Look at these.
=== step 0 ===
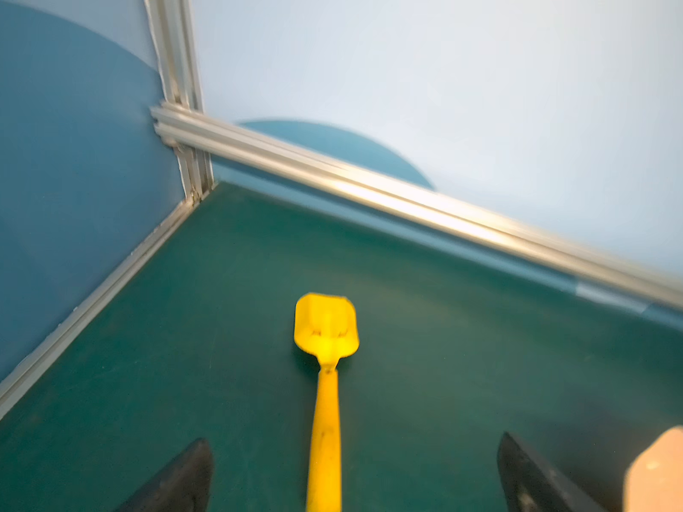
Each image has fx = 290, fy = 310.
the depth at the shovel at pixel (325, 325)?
28.3 cm
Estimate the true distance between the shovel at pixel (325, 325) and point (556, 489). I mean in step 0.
23.2 cm
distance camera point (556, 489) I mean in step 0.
6.1 cm
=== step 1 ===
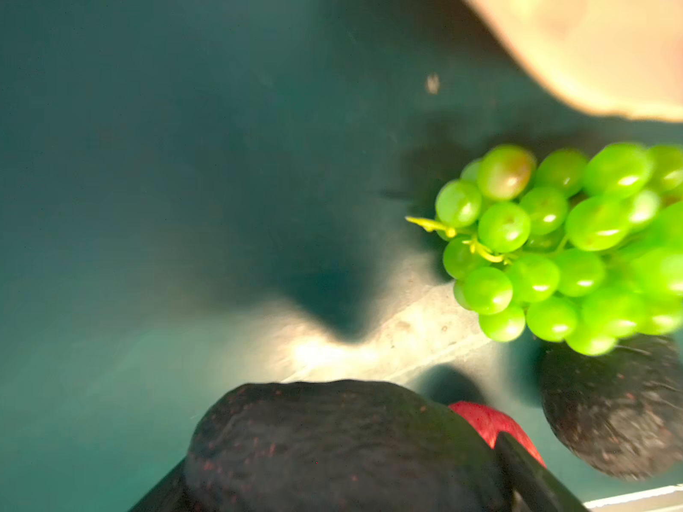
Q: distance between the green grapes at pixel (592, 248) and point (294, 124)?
13.1 cm
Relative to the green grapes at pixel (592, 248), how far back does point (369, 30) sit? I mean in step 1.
2.9 cm
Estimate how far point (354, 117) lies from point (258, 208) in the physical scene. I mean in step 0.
17.6 cm
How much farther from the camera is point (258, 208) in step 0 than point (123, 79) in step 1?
29.0 cm
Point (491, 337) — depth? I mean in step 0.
34.8 cm
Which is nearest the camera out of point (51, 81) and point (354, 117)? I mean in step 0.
point (51, 81)
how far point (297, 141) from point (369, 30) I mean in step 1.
5.4 cm
